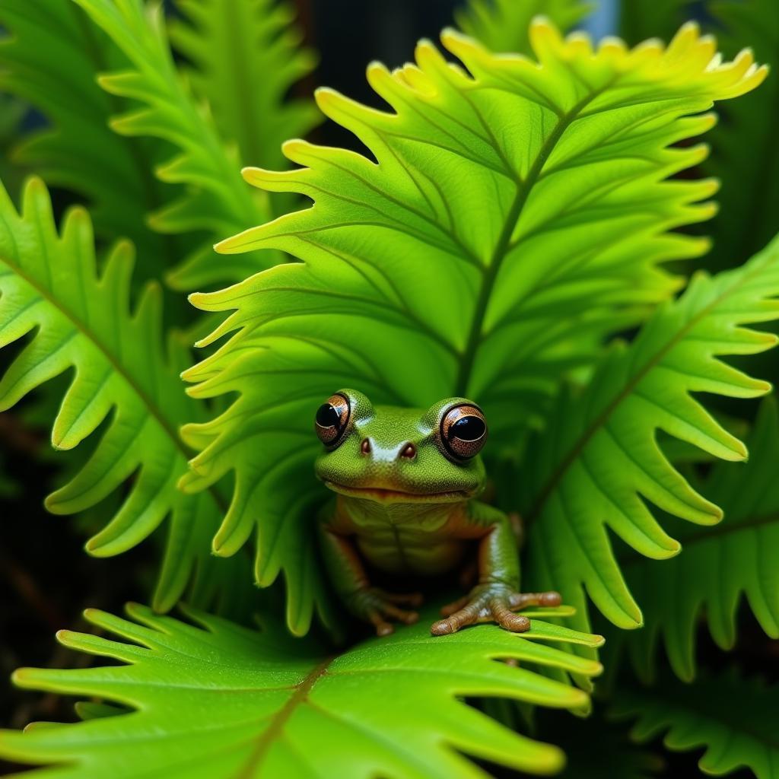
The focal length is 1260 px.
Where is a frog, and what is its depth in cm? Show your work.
Pixel: (414, 513)
Edges: (339, 391), (515, 631)
Span in pixels = √((515 − 339)² + (631 − 391)²) = 298 px
Actual span ≈ 4.0 cm
Distance from the camera = focal length × actual span / span in pixels = 1260 × 4.0 / 298 = 16.9 cm
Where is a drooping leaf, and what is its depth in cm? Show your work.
Pixel: (449, 255)
Edges: (188, 488), (707, 39)
Span in pixels = √((707 − 188)² + (488 − 39)²) = 686 px
Actual span ≈ 9.1 cm
Distance from the camera = focal length × actual span / span in pixels = 1260 × 9.1 / 686 = 16.7 cm
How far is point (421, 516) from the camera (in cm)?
17.2
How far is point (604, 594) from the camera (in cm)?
16.2
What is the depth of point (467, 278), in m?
0.177
